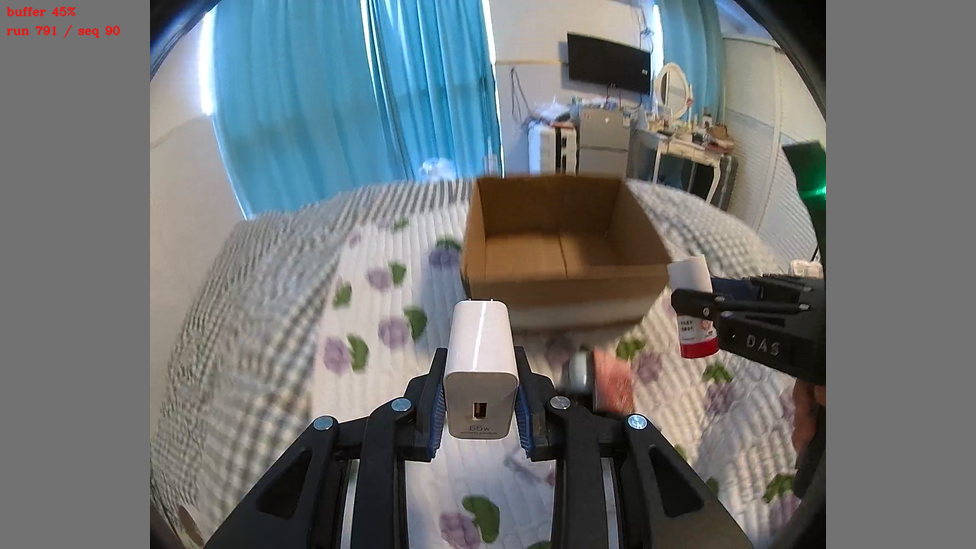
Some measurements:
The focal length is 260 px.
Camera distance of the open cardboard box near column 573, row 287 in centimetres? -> 22.0
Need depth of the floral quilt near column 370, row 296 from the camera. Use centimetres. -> 32.7
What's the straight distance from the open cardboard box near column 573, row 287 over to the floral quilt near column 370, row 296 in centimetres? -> 25.2
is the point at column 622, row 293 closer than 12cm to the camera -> Nope
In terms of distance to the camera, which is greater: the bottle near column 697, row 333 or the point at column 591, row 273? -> point at column 591, row 273
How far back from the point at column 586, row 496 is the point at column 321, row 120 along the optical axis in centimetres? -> 92.7
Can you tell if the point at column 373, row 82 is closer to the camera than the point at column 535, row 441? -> Nope
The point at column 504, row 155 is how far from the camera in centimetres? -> 192.6
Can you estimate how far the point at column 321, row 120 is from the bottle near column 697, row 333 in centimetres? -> 157.3
